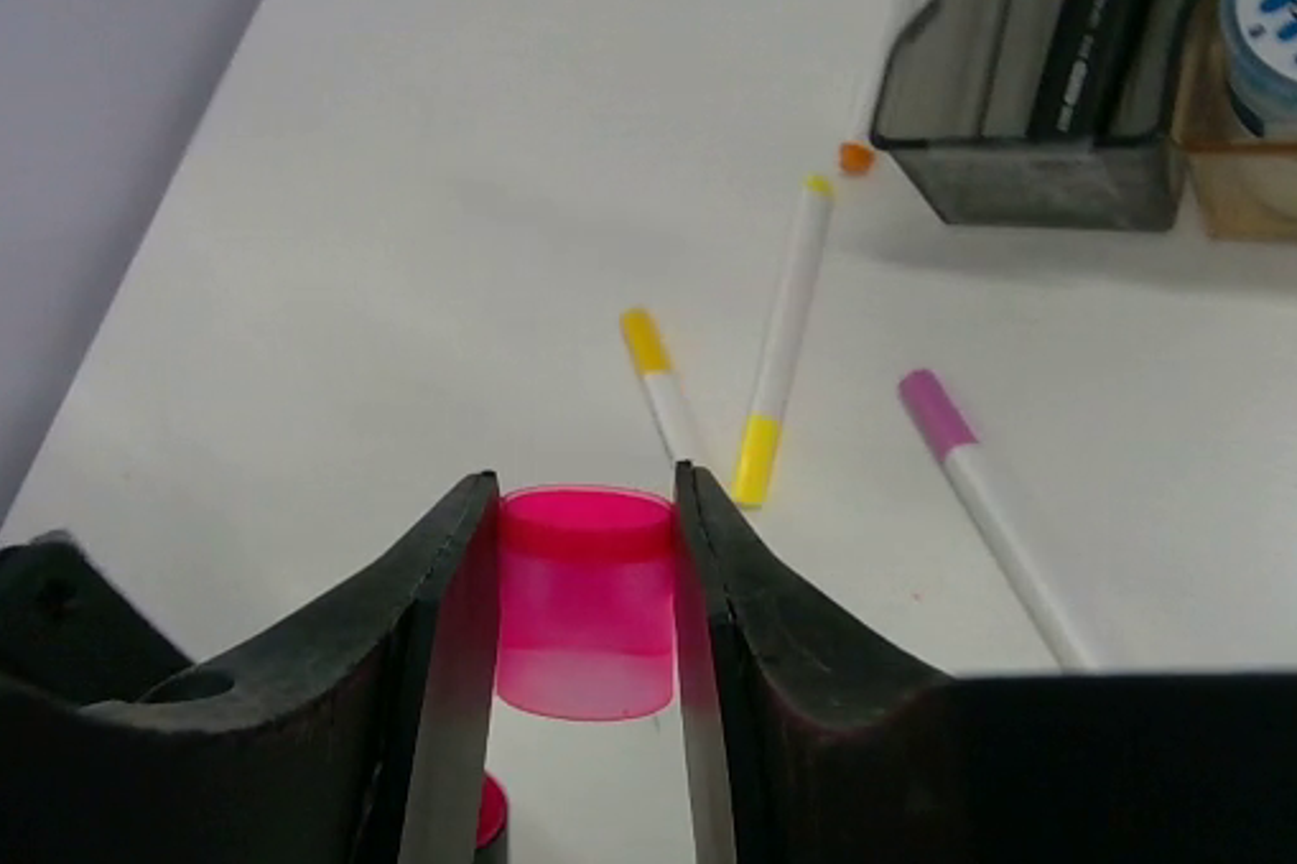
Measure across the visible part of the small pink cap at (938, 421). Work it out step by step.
Physical size ≈ 2.8 cm
Endpoints: (908, 374), (955, 447)
Size in pixels = √((955 - 908)² + (447 - 374)²) = 87 px
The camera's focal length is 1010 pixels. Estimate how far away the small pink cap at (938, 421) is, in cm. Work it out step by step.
Distance from the camera = focal length · physical size / size in pixels = 1010 · 2.8 / 87 = 32.5 cm
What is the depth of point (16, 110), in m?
0.573
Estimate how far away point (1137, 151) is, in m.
0.257
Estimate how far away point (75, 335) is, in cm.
63.8
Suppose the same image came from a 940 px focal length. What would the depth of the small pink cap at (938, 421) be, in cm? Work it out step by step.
Distance from the camera = focal length · physical size / size in pixels = 940 · 2.8 / 87 = 30.3 cm
